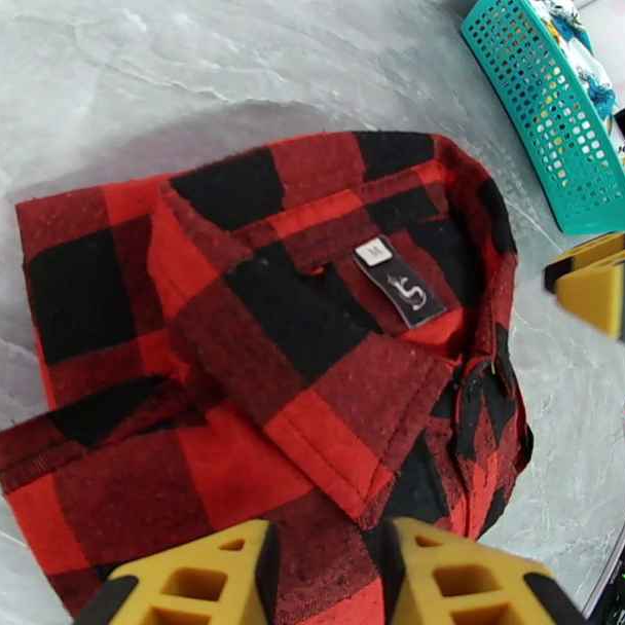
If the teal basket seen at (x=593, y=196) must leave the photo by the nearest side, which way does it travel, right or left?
right
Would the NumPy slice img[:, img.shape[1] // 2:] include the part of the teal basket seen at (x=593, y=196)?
yes
